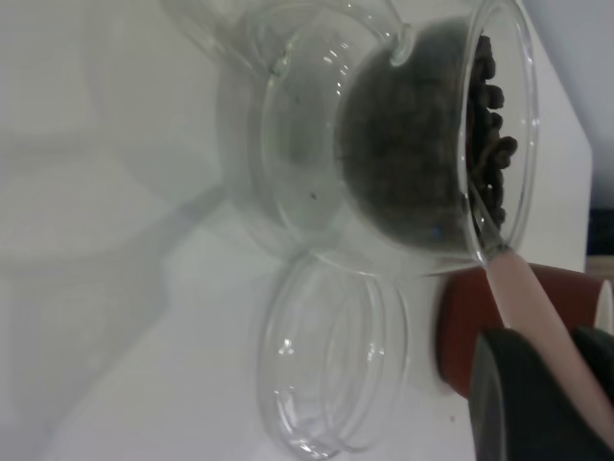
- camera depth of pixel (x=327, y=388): 26.2 centimeters
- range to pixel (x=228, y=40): 19.9 centimeters
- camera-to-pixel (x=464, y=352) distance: 35.1 centimeters
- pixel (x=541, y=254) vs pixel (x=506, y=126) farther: Pixel (x=541, y=254)
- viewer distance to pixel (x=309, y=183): 23.9 centimeters
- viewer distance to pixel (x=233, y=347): 20.9 centimeters
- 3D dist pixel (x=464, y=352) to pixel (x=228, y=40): 23.5 centimeters
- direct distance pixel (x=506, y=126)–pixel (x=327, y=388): 13.4 centimeters
